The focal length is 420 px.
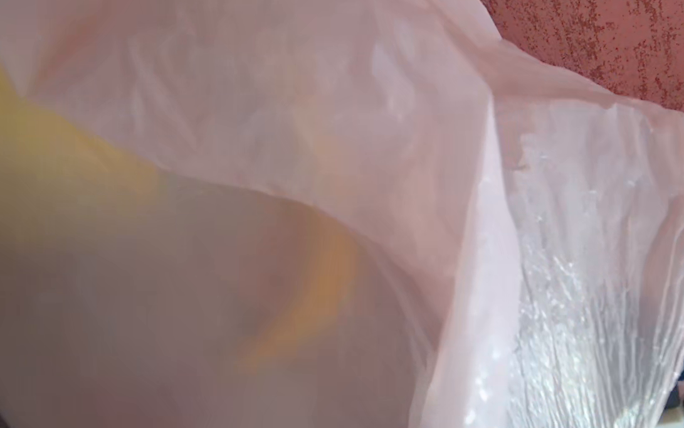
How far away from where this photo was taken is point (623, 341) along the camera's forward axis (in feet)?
0.363

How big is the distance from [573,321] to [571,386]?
19 millimetres

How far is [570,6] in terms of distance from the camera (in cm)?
57.4

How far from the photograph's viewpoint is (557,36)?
0.619 metres

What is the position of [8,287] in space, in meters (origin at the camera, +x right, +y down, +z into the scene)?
(-0.100, 0.022, 0.155)

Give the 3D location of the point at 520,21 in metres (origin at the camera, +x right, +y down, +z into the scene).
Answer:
(0.267, -0.268, 0.609)

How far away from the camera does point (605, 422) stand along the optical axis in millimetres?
111

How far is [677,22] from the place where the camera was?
1.836 feet

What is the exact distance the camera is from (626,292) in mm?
111

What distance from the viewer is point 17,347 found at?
0.153m

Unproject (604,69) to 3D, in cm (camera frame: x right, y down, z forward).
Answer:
(44.4, -23.1, 65.8)

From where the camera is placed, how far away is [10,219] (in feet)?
0.519

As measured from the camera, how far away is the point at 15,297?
0.511 ft
